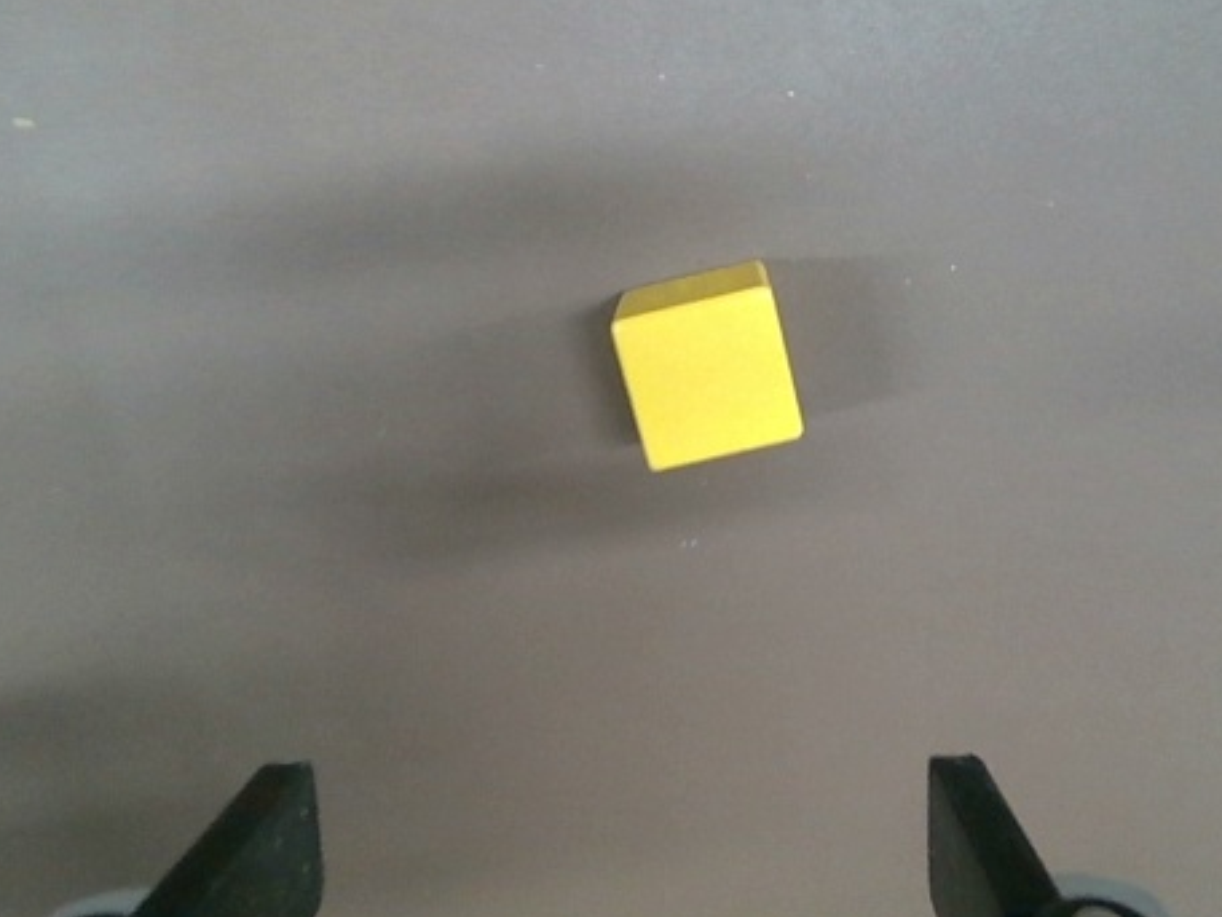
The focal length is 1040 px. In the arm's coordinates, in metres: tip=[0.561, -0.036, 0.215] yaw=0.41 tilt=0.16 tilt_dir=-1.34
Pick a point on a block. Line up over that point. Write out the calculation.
Block: at (703, 365)
Where the gripper would land: (669, 433)
Error right in the picture ~ 0.011 m
Error up in the picture ~ 0.023 m
Picture right, in the arm's axes = (cos(yaw), sin(yaw)) = (cos(0.41), sin(0.41)) = (0.917, 0.399)
Picture up, in the arm's axes = (-sin(yaw), cos(yaw)) = (-0.399, 0.917)
Move = error right * picture right + error up * picture up = 0.011 * (0.917, 0.399) + 0.023 * (-0.399, 0.917) = (0.001, 0.025) m
New position = tip + move = (0.561, -0.036) + (0.001, 0.025) = (0.562, -0.011) m
Length of the move = sqrt(0.001**2 + 0.025**2) = 0.025 m
Lined up to begin with (within 0.02 m)? 0.025 >= 0.02, so no
